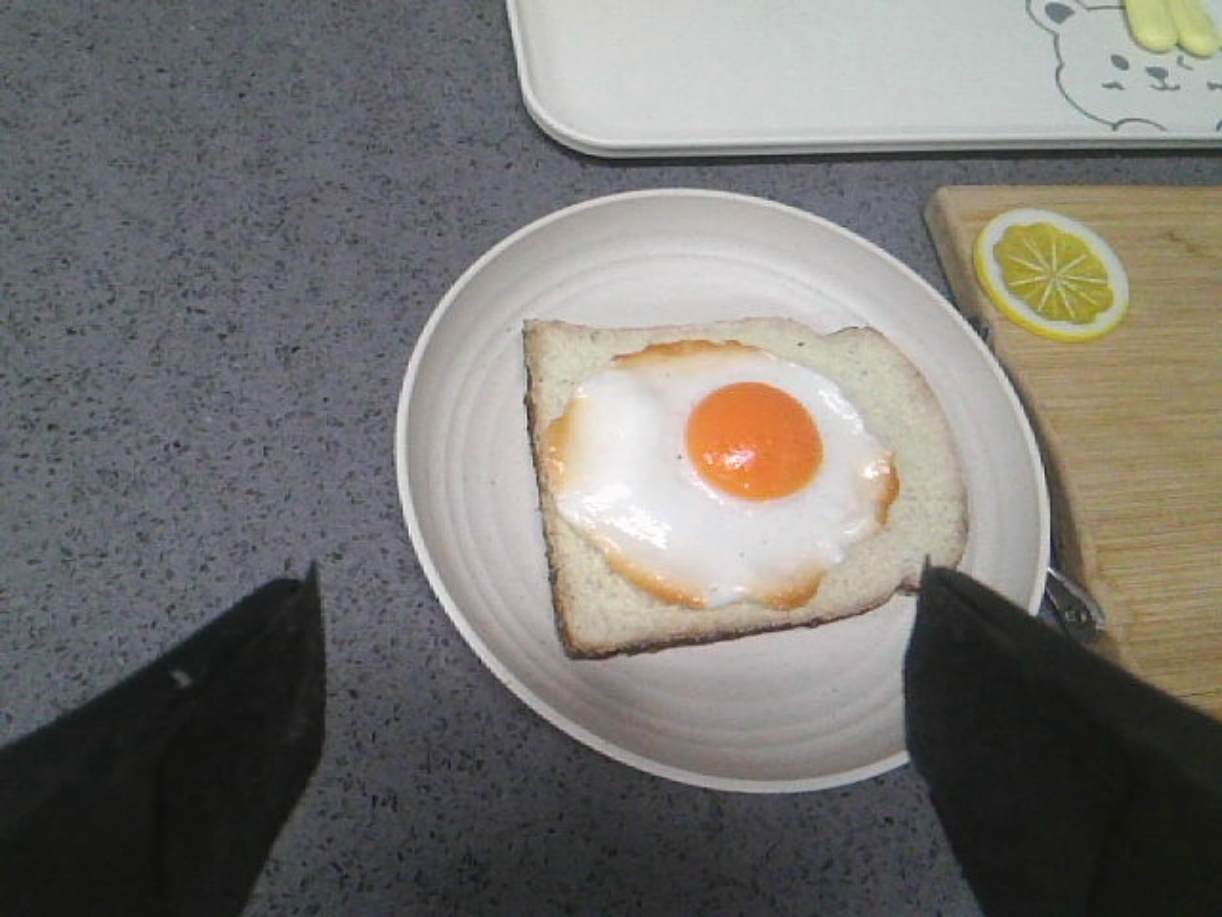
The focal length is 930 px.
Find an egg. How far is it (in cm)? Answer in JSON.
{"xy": [722, 472], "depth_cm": 27.8}
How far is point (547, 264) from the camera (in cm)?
32.0
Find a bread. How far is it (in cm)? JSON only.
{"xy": [608, 616], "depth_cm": 26.1}
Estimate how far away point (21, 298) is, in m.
0.30
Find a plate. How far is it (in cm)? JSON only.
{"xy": [791, 711], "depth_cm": 26.8}
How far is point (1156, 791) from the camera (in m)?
0.07
